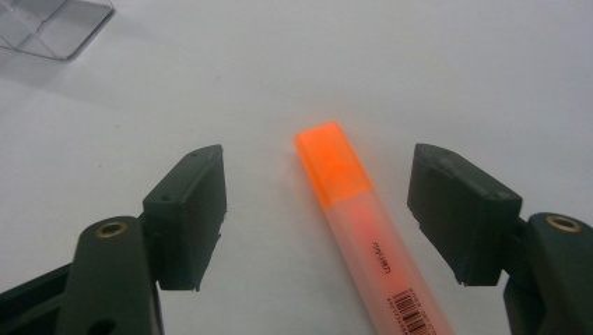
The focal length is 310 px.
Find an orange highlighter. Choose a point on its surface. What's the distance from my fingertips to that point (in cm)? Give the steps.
Where the fingertips would meet: pixel (320, 185), depth ~ 11.2 cm
Orange highlighter: pixel (400, 302), depth ~ 11.1 cm
Forward = object depth - fingertip depth = 11.1 - 11.2 = -0.1 cm
Right of the fingertips ~ 3.0 cm
Down from the fingertips ~ 4.3 cm
Straight-line distance = sqrt(forward**2 + right**2 + down**2) = sqrt((-0.1)**2 + 3.0**2 + 4.3**2) = 5.2 cm
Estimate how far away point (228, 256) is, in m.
0.136
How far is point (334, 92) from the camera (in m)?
0.178
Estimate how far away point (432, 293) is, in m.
0.126
